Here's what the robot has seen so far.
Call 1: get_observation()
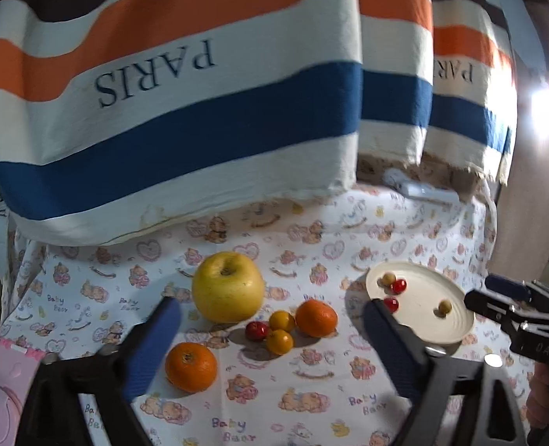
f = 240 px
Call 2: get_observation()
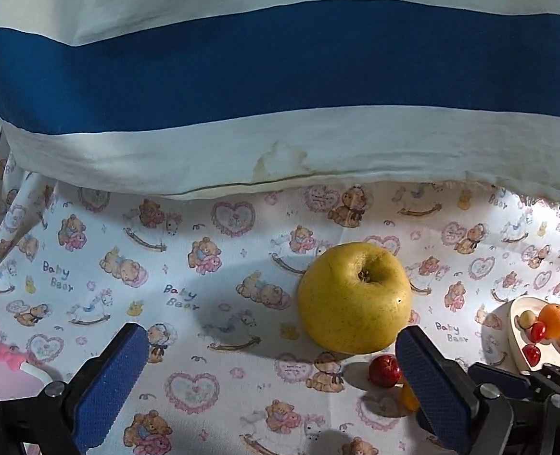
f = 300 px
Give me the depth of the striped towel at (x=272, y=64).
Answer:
Around 5.5in
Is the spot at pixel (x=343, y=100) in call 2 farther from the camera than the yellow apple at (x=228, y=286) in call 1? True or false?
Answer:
False
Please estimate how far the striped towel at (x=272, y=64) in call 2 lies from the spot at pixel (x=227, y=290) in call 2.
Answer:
Around 7.3in
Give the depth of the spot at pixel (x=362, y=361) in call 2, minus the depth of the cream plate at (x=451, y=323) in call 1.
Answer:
-2.2in
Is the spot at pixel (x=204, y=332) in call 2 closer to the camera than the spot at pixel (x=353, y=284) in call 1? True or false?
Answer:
True
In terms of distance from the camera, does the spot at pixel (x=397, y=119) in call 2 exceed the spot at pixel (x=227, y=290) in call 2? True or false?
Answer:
False
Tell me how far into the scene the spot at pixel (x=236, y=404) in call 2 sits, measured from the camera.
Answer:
Around 6.5in
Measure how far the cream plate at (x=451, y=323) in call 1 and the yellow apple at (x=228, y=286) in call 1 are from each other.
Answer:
Around 12.9in
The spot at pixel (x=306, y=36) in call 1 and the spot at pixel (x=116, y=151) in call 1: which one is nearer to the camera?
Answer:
The spot at pixel (x=306, y=36) in call 1
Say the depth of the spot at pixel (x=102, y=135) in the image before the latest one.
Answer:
Around 7.0in
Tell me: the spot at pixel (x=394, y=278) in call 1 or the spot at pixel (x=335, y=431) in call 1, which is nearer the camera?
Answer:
The spot at pixel (x=335, y=431) in call 1
